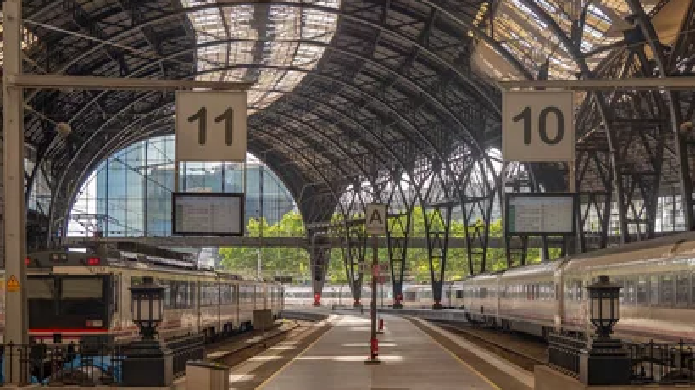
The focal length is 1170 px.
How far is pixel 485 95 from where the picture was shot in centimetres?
5848

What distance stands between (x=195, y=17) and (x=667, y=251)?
140 feet

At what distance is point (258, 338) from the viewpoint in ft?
178

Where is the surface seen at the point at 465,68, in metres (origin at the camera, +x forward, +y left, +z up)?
(60.68, -6.09, 6.53)

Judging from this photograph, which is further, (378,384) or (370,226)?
(370,226)

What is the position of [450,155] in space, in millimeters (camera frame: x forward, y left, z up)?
(79763, -6977, 2709)

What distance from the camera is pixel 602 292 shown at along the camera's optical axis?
53.1 ft

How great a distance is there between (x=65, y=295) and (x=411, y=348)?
14.6 m

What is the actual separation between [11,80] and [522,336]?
41.8m

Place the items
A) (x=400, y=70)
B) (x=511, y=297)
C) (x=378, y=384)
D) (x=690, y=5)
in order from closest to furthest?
(x=378, y=384) < (x=690, y=5) < (x=511, y=297) < (x=400, y=70)

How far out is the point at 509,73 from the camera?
191ft

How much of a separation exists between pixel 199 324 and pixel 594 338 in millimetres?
29738

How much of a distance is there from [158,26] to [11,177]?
159 feet

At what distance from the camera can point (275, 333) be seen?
60.6m

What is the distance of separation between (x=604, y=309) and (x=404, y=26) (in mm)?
46625

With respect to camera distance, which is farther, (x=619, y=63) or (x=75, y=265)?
(x=619, y=63)

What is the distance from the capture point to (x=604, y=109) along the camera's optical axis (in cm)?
4243

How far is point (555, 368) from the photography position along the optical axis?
1888 centimetres

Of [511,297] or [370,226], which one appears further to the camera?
[511,297]

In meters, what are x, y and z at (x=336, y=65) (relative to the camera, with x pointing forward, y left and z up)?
(75.89, 0.70, 8.35)

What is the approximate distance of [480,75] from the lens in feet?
199

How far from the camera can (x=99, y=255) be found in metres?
29.7

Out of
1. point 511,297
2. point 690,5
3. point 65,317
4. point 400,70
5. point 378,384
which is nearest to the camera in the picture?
point 378,384
